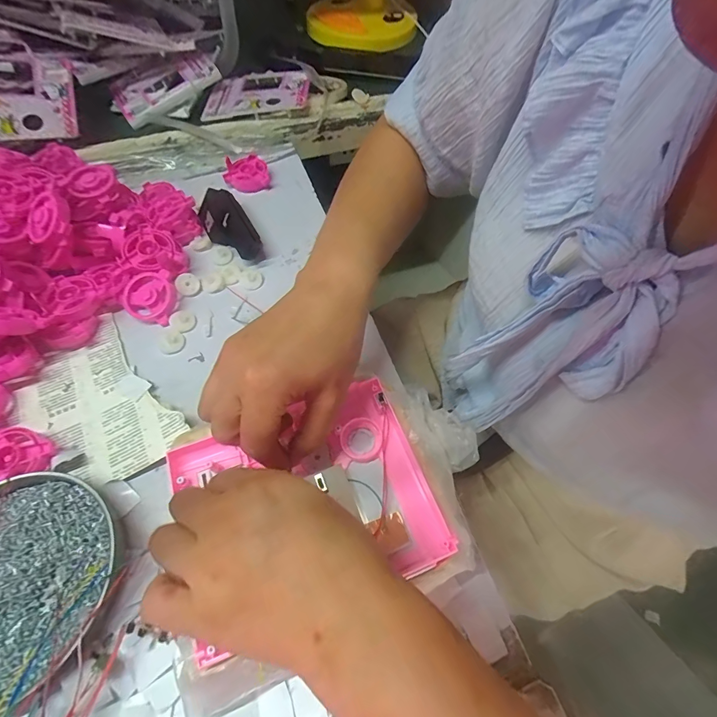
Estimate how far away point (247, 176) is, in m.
0.47
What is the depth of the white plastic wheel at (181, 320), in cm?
37.8
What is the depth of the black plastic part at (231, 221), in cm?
43.0
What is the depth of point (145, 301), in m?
0.38
